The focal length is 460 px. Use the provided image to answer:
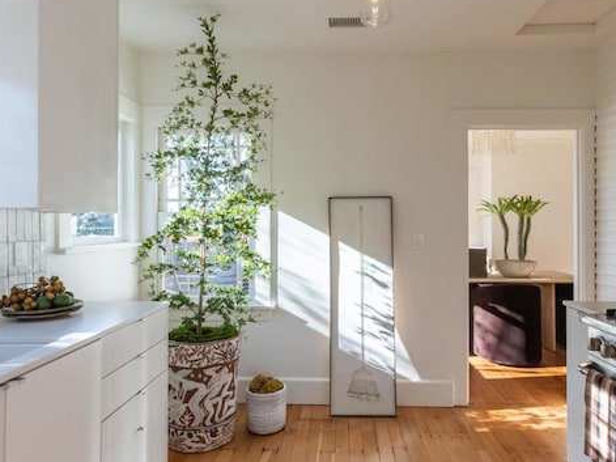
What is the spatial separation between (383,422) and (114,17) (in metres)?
2.86

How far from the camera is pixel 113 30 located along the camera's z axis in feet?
7.53

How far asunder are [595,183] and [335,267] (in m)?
1.96

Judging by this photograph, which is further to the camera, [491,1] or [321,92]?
[321,92]

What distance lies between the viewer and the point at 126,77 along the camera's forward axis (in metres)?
3.26

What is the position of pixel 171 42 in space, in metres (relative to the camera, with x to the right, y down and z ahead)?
(-0.94, -1.31, 3.22)

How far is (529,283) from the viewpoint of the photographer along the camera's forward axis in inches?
169

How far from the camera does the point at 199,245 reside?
2871 millimetres

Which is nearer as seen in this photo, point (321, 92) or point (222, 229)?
point (222, 229)

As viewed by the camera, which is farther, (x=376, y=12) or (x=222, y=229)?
(x=222, y=229)

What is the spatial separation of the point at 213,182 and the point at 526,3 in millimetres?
2086

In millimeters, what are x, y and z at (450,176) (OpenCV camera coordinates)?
(1035, -398, 3298)

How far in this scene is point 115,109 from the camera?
2.36m

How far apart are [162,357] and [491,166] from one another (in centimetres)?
457

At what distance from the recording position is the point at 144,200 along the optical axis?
3475mm

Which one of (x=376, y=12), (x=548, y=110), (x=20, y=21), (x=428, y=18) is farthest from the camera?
(x=548, y=110)

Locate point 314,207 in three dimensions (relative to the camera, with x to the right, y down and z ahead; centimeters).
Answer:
(5, -17, 337)

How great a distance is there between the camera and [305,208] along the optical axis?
11.1 feet

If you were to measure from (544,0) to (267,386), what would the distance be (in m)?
2.81

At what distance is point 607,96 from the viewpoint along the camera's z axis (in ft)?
10.1

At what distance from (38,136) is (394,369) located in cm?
255

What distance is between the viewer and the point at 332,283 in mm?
3315

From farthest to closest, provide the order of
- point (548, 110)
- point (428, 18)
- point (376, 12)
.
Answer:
point (548, 110) > point (428, 18) > point (376, 12)
